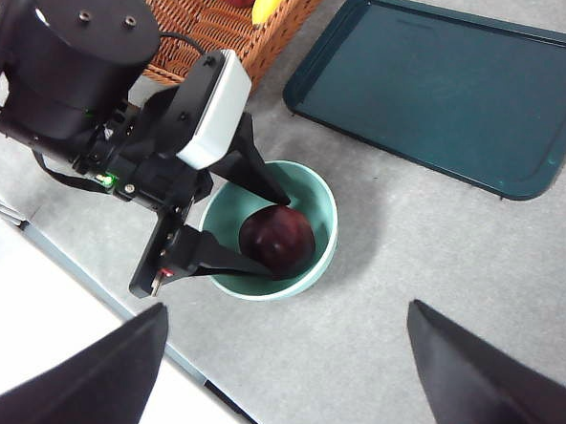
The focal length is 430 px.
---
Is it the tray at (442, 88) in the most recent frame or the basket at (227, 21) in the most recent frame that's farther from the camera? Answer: The basket.
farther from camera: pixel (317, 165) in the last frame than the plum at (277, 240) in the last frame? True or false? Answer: True.
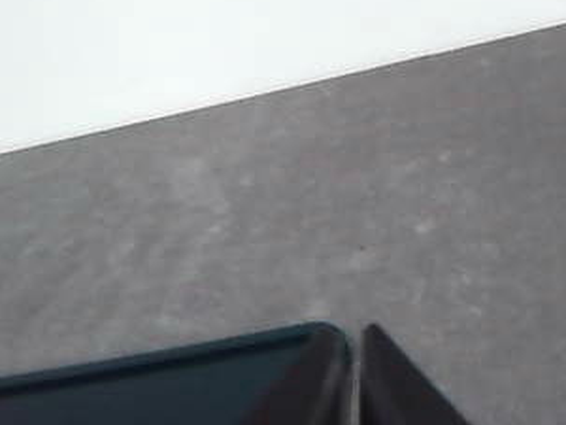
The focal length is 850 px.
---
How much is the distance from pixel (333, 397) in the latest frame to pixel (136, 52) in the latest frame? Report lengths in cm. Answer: 70 centimetres.
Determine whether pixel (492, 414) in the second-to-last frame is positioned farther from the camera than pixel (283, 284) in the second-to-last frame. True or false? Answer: False.
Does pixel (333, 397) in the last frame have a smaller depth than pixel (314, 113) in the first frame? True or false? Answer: True.
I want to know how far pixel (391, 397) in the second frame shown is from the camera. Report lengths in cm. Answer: 10 centimetres.
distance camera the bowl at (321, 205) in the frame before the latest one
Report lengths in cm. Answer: 37 centimetres.
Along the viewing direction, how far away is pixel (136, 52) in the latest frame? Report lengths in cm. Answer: 77 centimetres.
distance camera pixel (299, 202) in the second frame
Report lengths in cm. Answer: 59 centimetres.
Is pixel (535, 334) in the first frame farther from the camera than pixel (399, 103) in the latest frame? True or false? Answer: False.
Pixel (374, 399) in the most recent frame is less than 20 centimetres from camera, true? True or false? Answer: True.
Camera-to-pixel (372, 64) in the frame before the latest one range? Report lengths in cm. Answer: 44 centimetres.
